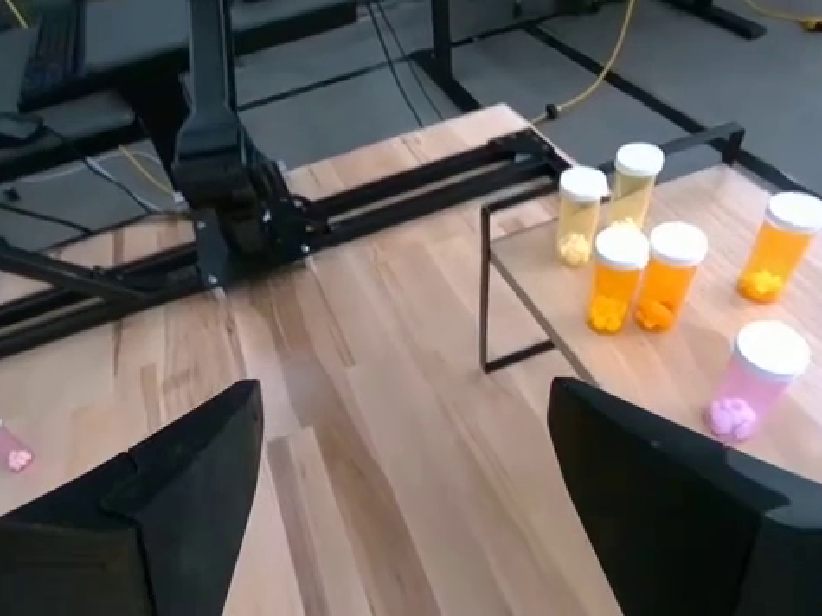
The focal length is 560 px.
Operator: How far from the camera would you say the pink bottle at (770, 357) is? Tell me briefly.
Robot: Roughly 237mm.
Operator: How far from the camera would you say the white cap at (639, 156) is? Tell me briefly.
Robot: Roughly 348mm.
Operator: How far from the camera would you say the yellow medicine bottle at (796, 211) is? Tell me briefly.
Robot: Roughly 292mm.
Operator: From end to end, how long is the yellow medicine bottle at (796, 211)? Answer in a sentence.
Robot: I'd say 64mm.
